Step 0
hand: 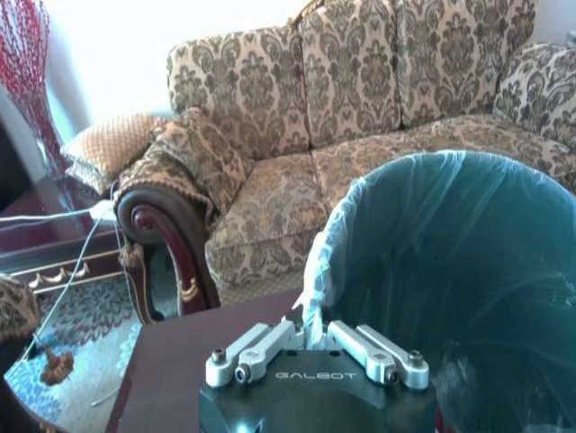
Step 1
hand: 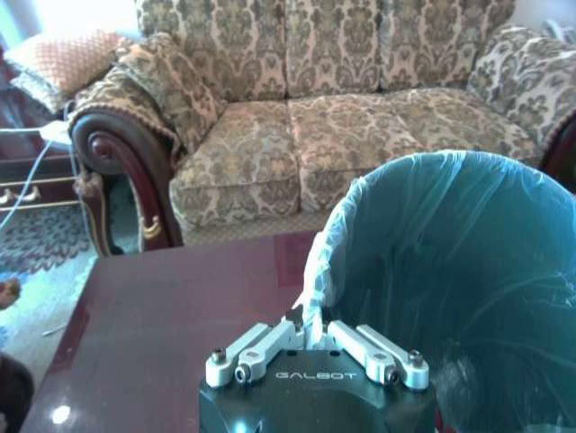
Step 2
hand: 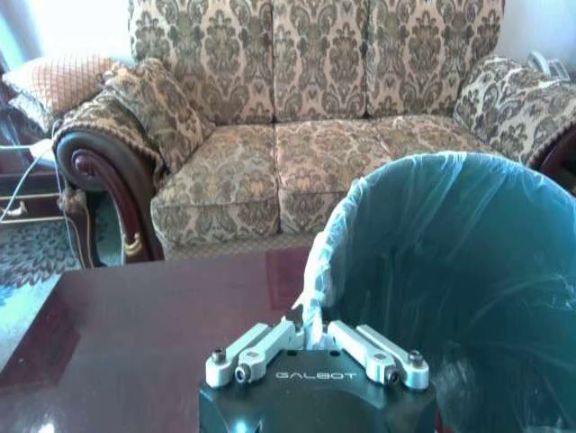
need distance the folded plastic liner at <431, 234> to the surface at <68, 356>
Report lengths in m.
About 0.76 m.
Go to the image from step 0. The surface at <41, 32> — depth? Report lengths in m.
About 1.66 m.
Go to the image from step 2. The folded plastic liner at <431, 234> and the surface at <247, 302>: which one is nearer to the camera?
The folded plastic liner at <431, 234>.
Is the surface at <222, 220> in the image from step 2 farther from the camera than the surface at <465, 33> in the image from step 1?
No.
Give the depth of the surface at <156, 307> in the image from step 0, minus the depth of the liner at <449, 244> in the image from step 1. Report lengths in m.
1.20 m.
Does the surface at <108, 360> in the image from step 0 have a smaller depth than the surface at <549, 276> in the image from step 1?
No.
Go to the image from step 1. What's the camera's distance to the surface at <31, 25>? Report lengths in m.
About 1.65 m.
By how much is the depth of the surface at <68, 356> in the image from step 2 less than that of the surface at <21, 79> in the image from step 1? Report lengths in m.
0.79 m.
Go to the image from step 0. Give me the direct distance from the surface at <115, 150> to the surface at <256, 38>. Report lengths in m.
About 0.85 m.
